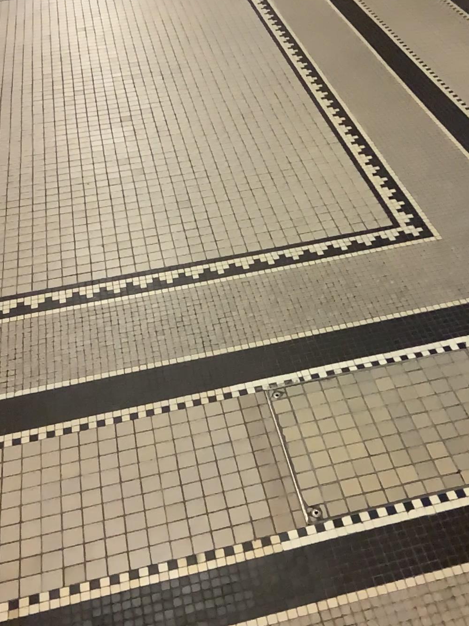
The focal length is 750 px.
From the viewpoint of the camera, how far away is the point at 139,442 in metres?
1.83

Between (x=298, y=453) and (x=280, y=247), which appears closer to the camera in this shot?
(x=298, y=453)

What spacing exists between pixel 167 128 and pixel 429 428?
1759 millimetres

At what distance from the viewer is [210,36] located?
3733 millimetres

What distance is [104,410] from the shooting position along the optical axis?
75.0 inches

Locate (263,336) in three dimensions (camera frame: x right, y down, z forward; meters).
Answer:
(0.08, 0.06, 2.07)

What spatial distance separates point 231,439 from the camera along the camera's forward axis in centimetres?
181

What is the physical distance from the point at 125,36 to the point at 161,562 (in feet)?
9.79

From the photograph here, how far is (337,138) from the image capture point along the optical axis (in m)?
2.85

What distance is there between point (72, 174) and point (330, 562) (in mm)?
1799

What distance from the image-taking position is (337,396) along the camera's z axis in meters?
1.88

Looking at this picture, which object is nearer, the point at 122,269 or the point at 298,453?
the point at 298,453

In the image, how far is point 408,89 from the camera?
313 cm

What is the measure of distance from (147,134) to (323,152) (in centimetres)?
72

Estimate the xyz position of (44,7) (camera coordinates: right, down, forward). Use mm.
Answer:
(-1085, -1739, 4228)

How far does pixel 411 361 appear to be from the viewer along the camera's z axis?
195cm

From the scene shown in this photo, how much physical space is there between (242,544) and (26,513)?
49cm

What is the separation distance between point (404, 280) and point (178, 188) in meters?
0.92

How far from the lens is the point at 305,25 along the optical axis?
3.76 meters

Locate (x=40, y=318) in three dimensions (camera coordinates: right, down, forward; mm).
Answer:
(-560, 16, 2201)
